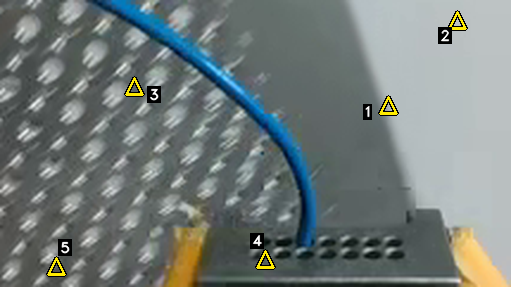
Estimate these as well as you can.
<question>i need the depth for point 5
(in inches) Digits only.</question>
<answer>14.1</answer>
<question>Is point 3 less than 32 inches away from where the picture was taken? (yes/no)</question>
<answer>yes</answer>
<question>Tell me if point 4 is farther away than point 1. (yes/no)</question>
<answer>no</answer>
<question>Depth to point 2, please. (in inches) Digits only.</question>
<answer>13.1</answer>
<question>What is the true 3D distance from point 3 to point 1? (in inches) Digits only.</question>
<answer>4.8</answer>
